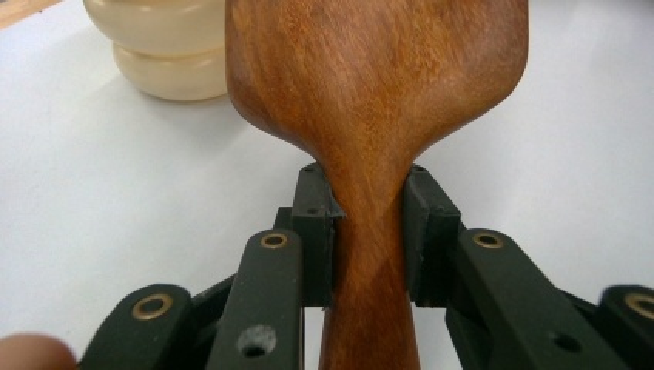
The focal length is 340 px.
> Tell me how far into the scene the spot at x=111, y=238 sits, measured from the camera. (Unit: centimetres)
about 16.6 centimetres
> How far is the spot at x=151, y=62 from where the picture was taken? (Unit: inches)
about 7.8 inches
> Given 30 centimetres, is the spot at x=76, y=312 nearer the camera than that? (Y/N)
Y
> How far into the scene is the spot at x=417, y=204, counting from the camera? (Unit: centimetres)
about 7.9 centimetres
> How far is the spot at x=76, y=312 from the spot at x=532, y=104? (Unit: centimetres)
about 28.4 centimetres
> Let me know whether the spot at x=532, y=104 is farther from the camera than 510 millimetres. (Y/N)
N
